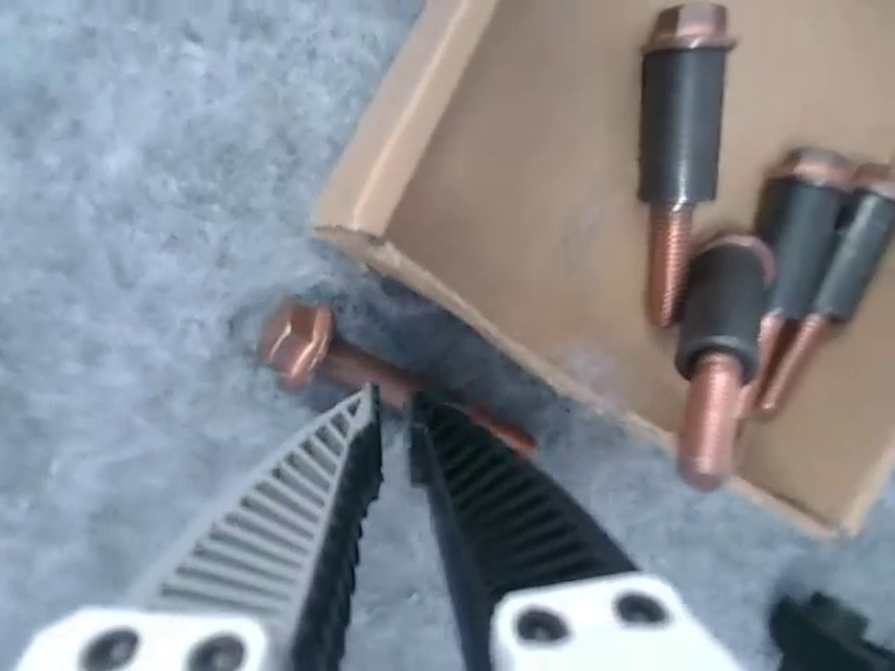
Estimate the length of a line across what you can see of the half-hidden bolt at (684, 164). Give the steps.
Actual span ≈ 1.7 cm
Edges: (639, 159), (716, 168)
Span in the image = √((716 - 639)² + (168 - 159)²) = 78 px
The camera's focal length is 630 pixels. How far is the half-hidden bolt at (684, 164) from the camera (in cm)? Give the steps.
Depth = focal length × actual span / span in the image = 630 × 1.7 / 78 = 13.7 cm
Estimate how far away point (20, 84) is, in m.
0.11
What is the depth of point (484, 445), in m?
0.11
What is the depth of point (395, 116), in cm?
9.5
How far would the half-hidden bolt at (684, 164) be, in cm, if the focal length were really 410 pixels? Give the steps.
Depth = focal length × actual span / span in the image = 410 × 1.7 / 78 = 8.9 cm
